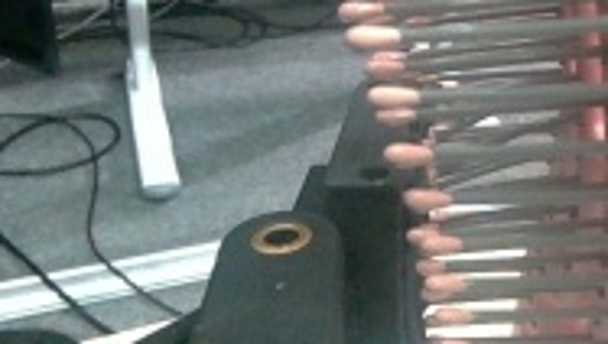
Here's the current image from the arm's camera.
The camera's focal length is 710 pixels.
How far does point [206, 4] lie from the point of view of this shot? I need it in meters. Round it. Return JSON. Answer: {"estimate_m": 2.12}
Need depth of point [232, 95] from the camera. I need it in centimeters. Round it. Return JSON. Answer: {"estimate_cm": 175}
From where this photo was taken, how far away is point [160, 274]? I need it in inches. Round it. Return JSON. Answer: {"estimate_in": 52}
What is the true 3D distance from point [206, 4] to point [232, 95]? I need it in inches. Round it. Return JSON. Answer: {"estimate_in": 19}
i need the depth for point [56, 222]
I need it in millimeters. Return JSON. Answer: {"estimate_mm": 1407}
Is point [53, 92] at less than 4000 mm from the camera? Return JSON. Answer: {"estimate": true}
